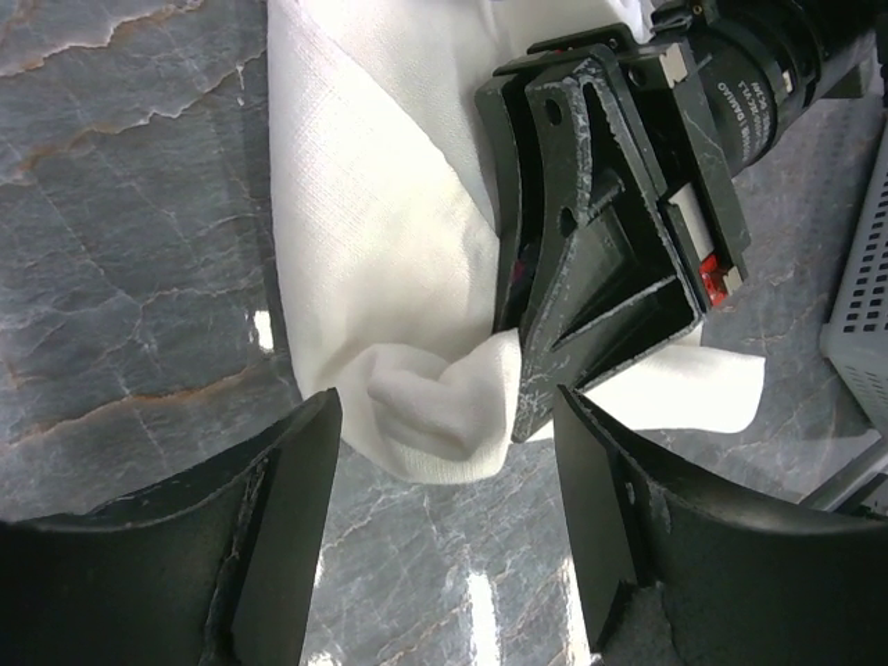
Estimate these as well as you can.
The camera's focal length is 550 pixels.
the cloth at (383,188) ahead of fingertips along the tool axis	7.0 centimeters.
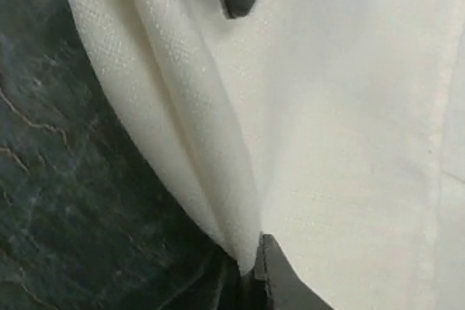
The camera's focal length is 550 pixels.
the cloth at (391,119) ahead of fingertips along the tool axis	6.0 centimeters.
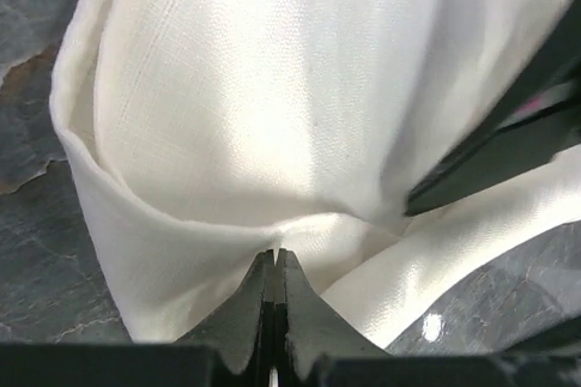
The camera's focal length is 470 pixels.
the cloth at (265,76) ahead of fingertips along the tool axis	4.3 centimeters.
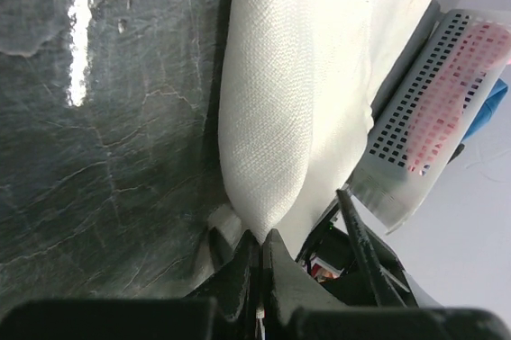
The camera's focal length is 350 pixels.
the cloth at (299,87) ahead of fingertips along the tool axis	2.4 centimeters.
